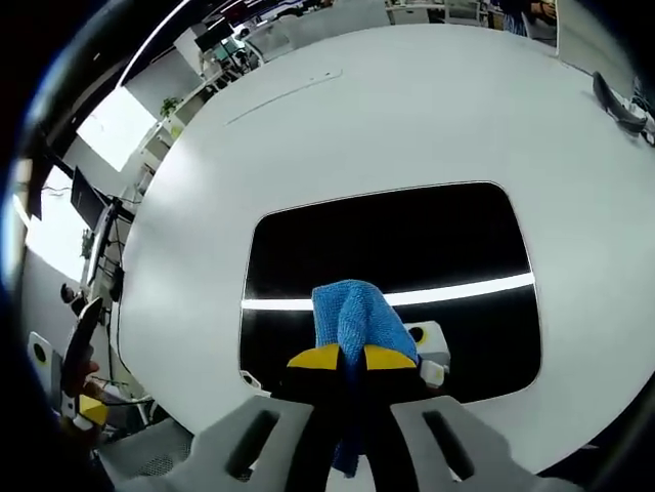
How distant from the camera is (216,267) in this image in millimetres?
200

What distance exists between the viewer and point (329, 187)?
0.621 feet

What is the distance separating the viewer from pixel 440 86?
0.211 m

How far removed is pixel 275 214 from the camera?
19.4cm

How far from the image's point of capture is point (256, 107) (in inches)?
13.44

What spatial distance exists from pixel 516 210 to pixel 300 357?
0.182m

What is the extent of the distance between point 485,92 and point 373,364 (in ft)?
1.135

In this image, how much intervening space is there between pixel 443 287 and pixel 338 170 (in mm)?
139

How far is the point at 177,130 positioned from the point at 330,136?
4.148 m

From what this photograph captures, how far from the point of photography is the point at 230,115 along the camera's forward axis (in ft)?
1.252

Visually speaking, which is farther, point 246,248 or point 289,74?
point 289,74

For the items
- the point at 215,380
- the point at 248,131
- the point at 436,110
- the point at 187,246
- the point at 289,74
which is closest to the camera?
the point at 215,380

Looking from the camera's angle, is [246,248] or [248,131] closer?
[246,248]

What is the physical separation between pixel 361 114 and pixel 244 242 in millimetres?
201

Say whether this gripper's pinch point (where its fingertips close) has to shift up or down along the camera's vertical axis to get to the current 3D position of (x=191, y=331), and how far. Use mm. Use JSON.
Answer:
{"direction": "down", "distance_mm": 33}

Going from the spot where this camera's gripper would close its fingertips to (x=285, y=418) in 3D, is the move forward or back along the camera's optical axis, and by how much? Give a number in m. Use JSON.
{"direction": "back", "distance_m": 0.078}

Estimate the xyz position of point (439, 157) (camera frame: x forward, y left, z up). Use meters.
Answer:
(0.167, -0.092, 0.084)

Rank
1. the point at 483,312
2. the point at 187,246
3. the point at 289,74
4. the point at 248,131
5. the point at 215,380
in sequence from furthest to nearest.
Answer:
the point at 289,74 > the point at 248,131 > the point at 187,246 > the point at 215,380 > the point at 483,312

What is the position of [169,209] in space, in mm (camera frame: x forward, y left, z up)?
(303, 310, 74)

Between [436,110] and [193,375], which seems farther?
[436,110]

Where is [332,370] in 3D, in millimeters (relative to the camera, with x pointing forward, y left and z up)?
(78, 2, -49)

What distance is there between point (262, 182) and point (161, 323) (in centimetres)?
23.3

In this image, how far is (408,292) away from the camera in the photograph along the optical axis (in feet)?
0.428

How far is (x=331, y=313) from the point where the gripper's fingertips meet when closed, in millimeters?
28

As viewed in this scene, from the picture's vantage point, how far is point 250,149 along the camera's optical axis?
10.61 inches

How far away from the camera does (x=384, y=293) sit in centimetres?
13.5

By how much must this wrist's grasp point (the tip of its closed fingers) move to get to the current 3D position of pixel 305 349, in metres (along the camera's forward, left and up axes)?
(0.010, 0.034, -0.013)
